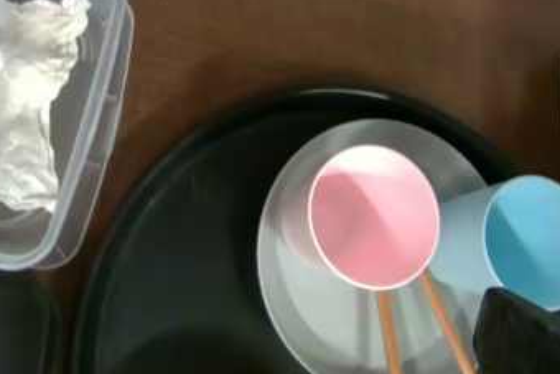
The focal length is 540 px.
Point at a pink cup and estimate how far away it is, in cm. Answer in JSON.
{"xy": [361, 213], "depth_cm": 30.4}
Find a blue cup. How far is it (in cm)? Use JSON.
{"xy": [514, 244], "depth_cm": 33.8}
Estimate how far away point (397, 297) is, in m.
0.372
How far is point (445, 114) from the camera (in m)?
0.396
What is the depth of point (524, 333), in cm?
8.1
